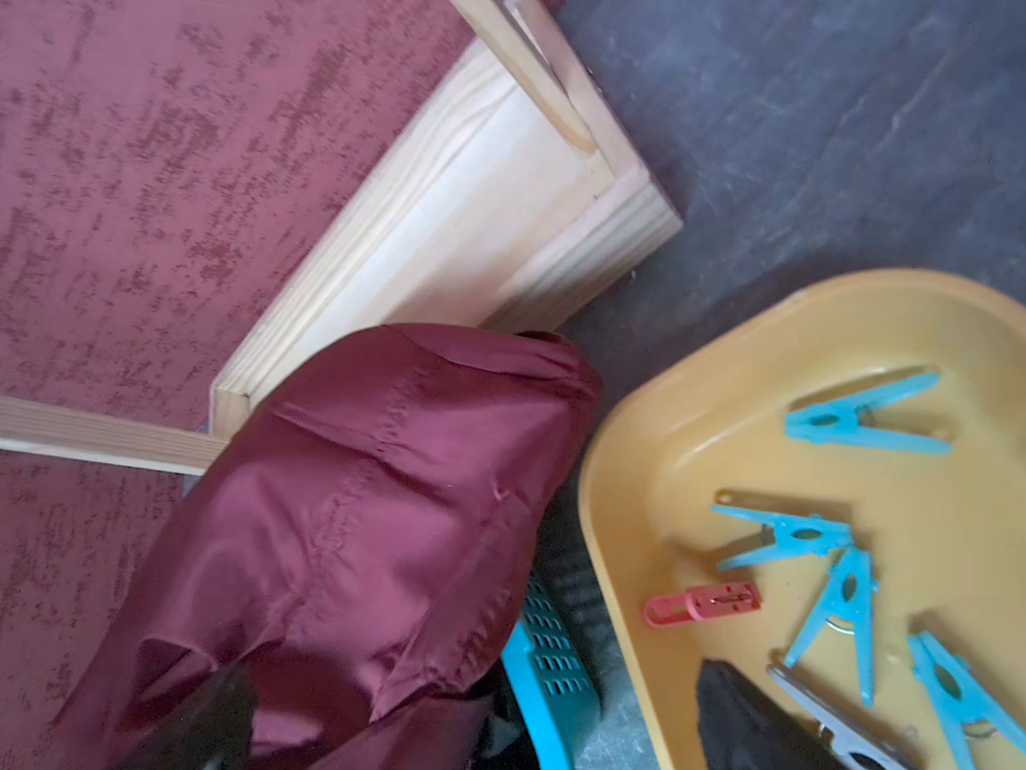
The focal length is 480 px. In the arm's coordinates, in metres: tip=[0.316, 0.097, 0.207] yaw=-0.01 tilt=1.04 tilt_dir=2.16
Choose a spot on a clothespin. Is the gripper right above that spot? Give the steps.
Clothespin: pixel (960, 701)
Going straight down, the gripper lands at: (753, 640)
Offset right in the image: about 0.066 m
Offset up in the image: about -0.015 m
Image right, in the arm's axes = (cos(yaw), sin(yaw)) = (cos(-0.01), sin(-0.01)) = (1.000, -0.010)
Image up, in the arm's axes = (-sin(yaw), cos(yaw)) = (0.010, 1.000)
Move = offset right * image right + offset up * image up = 0.066 * (1.000, -0.010) + (-0.015) * (0.010, 1.000) = (0.066, -0.016) m
New position = tip + move = (0.316, 0.097) + (0.066, -0.016) = (0.382, 0.081) m
Distance to move = sqrt(0.066^2 + (-0.016)^2) = 0.068 m
Lined up (within 0.02 m)? 0.068 >= 0.02, so no
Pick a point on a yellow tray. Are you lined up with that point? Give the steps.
Yellow tray: pixel (1013, 531)
Going straight down, the gripper lands at: (753, 640)
Offset right in the image: about 0.094 m
Offset up in the image: about 0.040 m
Image right, in the arm's axes = (cos(yaw), sin(yaw)) = (cos(-0.01), sin(-0.01)) = (1.000, -0.010)
Image up, in the arm's axes = (-sin(yaw), cos(yaw)) = (0.010, 1.000)
Move = offset right * image right + offset up * image up = 0.094 * (1.000, -0.010) + 0.040 * (0.010, 1.000) = (0.094, 0.039) m
New position = tip + move = (0.316, 0.097) + (0.094, 0.039) = (0.410, 0.136) m
Distance to move = sqrt(0.094^2 + 0.039^2) = 0.102 m
Lined up (within 0.02 m)? 0.102 >= 0.02, so no
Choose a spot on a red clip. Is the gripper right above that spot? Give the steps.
Red clip: pixel (717, 600)
Going straight down, the gripper lands at: (753, 640)
Offset right in the image: about -0.003 m
Offset up in the image: about 0.017 m
Image right, in the arm's axes = (cos(yaw), sin(yaw)) = (cos(-0.01), sin(-0.01)) = (1.000, -0.010)
Image up, in the arm's axes = (-sin(yaw), cos(yaw)) = (0.010, 1.000)
Move = offset right * image right + offset up * image up = -0.003 * (1.000, -0.010) + 0.017 * (0.010, 1.000) = (-0.003, 0.017) m
New position = tip + move = (0.316, 0.097) + (-0.003, 0.017) = (0.313, 0.114) m
Distance to move = sqrt((-0.003)^2 + 0.017^2) = 0.017 m
Lined up (within 0.02 m)? 0.017 < 0.02, so yes
